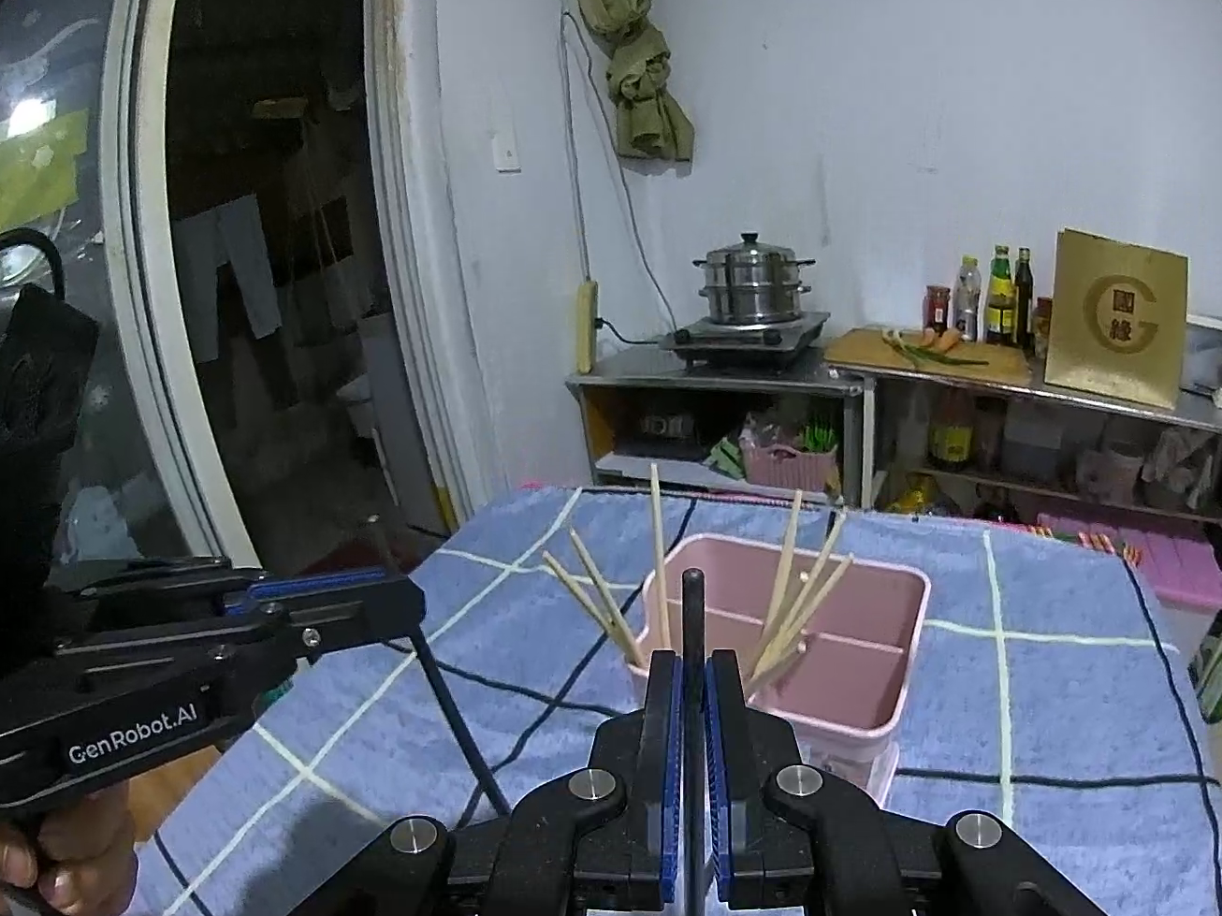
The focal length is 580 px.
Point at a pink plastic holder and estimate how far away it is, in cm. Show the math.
Location: (792, 468)
Edges: (744, 462), (832, 473)
Size in pixels = √((832 − 744)² + (473 − 462)²) = 89 px
True size ≈ 21.0 cm
Depth = focal length × true size ÷ size in pixels = 580 × 21.0 ÷ 89 = 136.9 cm
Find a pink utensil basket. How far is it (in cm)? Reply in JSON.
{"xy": [843, 691], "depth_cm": 29.2}
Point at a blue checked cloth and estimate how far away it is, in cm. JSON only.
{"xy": [1041, 713], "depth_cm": 34.6}
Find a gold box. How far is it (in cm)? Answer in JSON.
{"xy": [1119, 295], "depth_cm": 78.2}
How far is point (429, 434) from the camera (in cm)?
136.1
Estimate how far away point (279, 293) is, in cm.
225.4
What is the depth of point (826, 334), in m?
1.524
